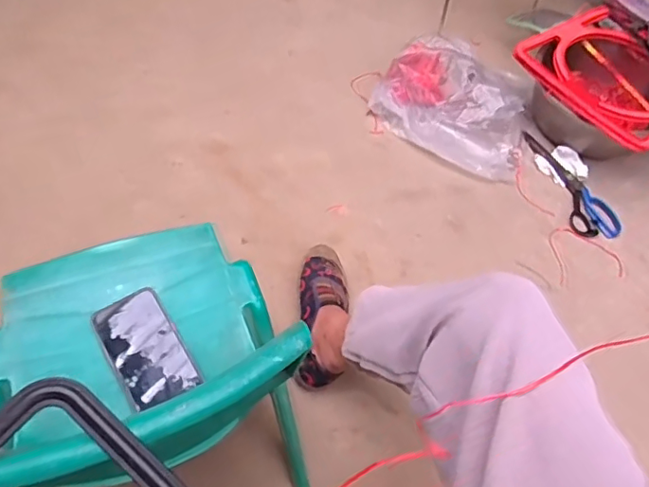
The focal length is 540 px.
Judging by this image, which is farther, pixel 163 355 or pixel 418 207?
pixel 418 207

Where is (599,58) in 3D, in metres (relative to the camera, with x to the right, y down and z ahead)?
(0.618, -0.417, 1.224)

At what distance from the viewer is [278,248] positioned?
103.4 centimetres

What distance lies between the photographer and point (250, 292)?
2.173 feet

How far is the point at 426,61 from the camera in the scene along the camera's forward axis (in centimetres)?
123.3

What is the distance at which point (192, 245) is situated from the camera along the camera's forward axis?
0.687 meters

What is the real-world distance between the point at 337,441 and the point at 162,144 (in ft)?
2.318

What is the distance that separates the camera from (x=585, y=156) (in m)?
1.199

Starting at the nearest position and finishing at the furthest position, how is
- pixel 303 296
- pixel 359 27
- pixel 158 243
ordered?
1. pixel 158 243
2. pixel 303 296
3. pixel 359 27

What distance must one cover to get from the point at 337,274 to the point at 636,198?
0.673m

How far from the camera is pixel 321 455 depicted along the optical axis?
821mm

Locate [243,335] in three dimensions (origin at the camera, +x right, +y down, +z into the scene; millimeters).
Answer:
(-95, 108, 634)

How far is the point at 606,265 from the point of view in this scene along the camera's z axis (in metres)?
1.054

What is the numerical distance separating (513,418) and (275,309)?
0.576m

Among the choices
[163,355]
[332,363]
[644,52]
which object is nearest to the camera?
[163,355]

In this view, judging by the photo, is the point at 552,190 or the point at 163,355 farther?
the point at 552,190

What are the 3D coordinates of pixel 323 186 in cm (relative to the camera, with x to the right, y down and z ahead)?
(-0.2, -12.0, 113.6)

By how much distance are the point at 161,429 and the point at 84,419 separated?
4.3cm

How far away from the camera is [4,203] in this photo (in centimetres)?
105.6

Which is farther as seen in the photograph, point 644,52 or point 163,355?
point 644,52

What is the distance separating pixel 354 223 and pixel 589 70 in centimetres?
70.8

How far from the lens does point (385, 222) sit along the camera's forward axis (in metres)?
1.067

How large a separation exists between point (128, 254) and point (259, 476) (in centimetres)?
37.0
